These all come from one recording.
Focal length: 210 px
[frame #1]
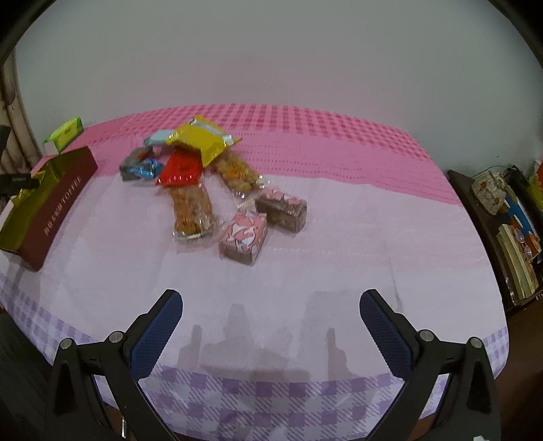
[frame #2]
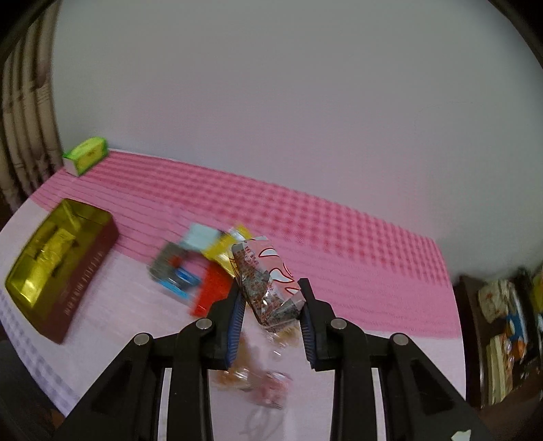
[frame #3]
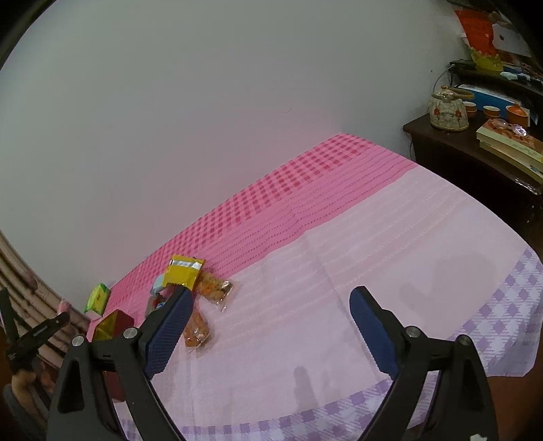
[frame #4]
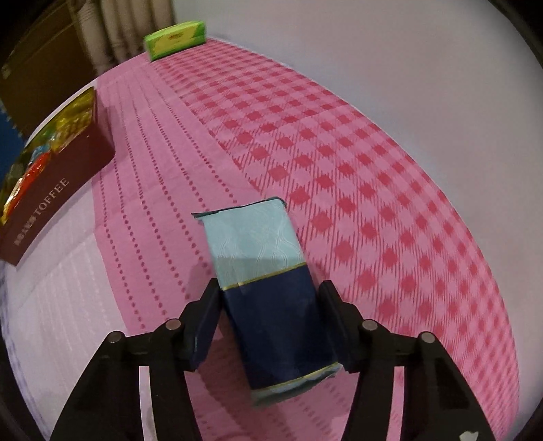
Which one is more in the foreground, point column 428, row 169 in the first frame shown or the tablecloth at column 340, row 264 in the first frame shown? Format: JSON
{"answer": "tablecloth at column 340, row 264 in the first frame shown"}

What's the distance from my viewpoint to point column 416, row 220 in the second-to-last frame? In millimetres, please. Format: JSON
{"answer_mm": 233}

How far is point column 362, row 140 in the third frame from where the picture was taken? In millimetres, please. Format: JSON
{"answer_mm": 452}

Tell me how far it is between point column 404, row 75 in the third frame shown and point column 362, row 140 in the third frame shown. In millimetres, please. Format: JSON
{"answer_mm": 346}

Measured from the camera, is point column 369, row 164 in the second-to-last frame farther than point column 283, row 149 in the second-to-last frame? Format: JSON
{"answer": false}

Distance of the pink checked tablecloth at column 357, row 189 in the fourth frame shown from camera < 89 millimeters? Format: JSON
{"answer": false}

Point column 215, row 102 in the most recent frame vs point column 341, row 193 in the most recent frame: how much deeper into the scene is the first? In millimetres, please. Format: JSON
{"answer_mm": 53}

